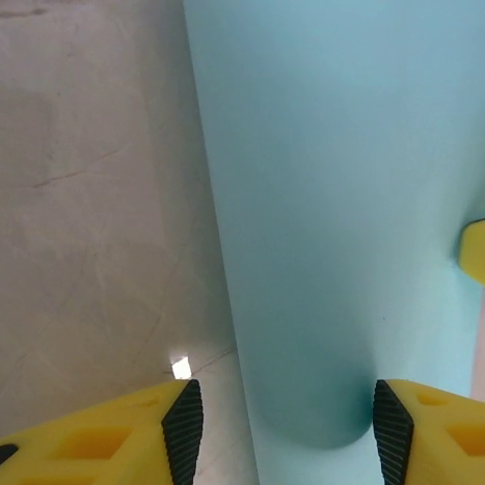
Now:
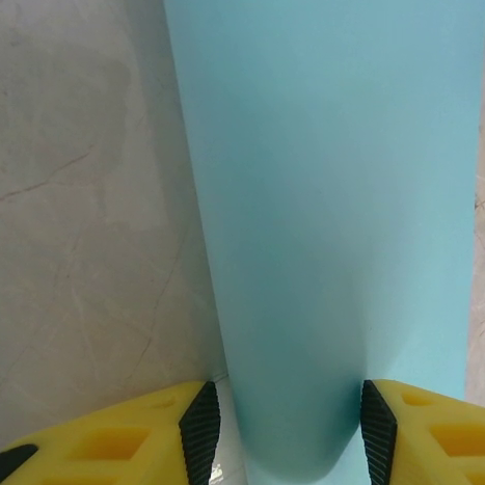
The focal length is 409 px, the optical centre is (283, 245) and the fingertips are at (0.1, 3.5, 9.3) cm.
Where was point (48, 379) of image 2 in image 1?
[69, 351]
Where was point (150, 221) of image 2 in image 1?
[166, 211]
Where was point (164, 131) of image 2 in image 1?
[181, 135]
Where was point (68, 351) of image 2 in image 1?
[88, 324]
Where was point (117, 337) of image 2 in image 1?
[131, 313]
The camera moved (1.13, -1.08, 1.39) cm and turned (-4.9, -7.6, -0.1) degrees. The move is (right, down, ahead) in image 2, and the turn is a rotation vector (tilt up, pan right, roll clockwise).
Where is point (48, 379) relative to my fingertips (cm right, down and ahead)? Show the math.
Match in image 1: (69, 351)
Lens distortion: small
Without the rotation = (69, 351) rotated by (4.9, 7.6, 0.1) degrees = (137, 309)
Disparity in x = 137 - 48 = 89 px
Pixels from centre = 137 - 283 = -146 px
Depth = (focal length * move right - pixels from centre * move ahead) / disparity = (409 * 1.13 - (-146) * 1.39) / 89 = (462.17 - (-202.94)) / 89 = 665.11 / 89 = 7.5 cm
Right of the camera = (x - centre x) * depth / focal length = (48 - 283) * 7.5 / 409 = -4.3 cm
Down from the camera = (y - centre y) * depth / focal length = (379 - 245) * 7.5 / 409 = 2.5 cm
Offset = (right, down, depth) - fingertips = (-4.3, 2.5, 7.5) - (0.1, 3.5, 9.3) = (-4.4, -1.0, -1.8) cm
Would closing now pinch that exact spot? maybe
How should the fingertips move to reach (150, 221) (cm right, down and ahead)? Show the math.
Match in image 1: (166, 211)
Lens distortion: small
Without the rotation = (166, 211) rotated by (4.9, 7.6, 0.1) degrees = (222, 177)
Disparity in x = 222 - 150 = 72 px
Pixels from centre = 222 - 283 = -61 px
Depth = (focal length * move right - pixels from centre * move ahead) / disparity = (409 * 1.13 - (-61) * 1.39) / 72 = (462.17 - (-84.79)) / 72 = 546.96 / 72 = 7.6 cm
Right of the camera = (x - centre x) * depth / focal length = (150 - 283) * 7.6 / 409 = -2.5 cm
Down from the camera = (y - centre y) * depth / focal length = (221 - 245) * 7.6 / 409 = -0.4 cm
Offset = (right, down, depth) - fingertips = (-2.5, -0.4, 7.6) - (0.1, 3.5, 9.3) = (-2.6, -3.9, -1.7) cm
Would closing now pinch that exact spot? no
